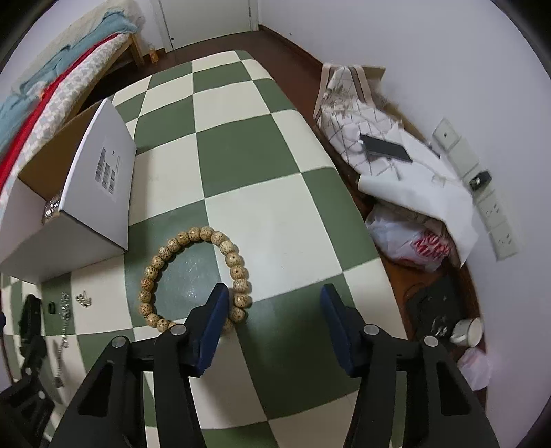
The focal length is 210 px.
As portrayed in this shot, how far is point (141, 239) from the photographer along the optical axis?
13.7cm

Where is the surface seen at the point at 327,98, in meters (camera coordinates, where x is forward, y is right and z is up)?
(0.488, 0.147, 0.376)

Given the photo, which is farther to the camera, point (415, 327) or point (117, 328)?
point (415, 327)

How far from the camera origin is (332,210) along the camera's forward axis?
5.64 inches

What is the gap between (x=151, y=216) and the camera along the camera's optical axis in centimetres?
14.3

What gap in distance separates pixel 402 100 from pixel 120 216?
82.2 centimetres

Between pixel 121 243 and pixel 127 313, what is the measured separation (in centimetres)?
5.1

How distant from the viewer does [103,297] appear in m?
0.119

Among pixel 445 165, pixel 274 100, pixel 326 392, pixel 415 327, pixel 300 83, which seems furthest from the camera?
pixel 300 83

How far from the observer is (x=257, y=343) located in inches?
4.44

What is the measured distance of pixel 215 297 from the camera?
3.82 inches

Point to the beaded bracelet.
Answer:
(193, 276)

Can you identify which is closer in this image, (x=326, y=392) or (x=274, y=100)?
(x=326, y=392)

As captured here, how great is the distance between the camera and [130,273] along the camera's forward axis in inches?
5.00

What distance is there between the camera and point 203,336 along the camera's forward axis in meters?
0.071

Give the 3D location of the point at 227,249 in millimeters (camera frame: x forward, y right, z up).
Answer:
(128, -28, -9)

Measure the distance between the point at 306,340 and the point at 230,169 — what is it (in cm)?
13.2
